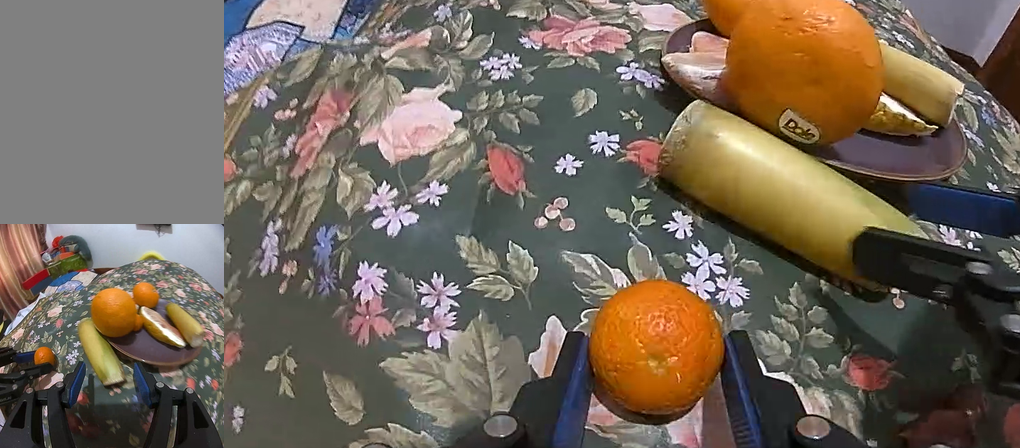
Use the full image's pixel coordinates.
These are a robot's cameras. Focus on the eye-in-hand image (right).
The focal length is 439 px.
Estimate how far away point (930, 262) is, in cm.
11.7
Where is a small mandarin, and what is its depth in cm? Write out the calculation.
Pixel: (657, 346)
Edge pixels: (588, 351), (724, 351)
Apparent span = 724 - 588 = 136 px
Actual span: about 3.5 cm
Depth = focal length * actual span / apparent span = 439 * 3.5 / 136 = 11.3 cm
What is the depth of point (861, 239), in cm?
13.8
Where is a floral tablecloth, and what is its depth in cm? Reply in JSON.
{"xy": [410, 202], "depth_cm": 13.8}
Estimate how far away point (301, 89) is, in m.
0.190
